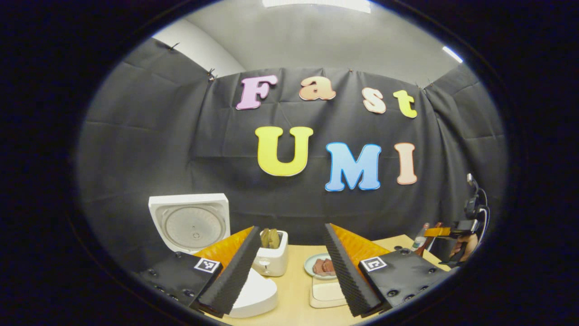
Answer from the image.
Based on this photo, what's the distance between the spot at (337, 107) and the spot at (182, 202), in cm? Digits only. 99.7
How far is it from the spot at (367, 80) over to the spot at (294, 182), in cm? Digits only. 107.8
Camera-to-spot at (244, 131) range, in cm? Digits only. 90.7
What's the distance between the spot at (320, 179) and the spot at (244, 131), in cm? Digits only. 60.8
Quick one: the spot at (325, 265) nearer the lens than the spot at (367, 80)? yes
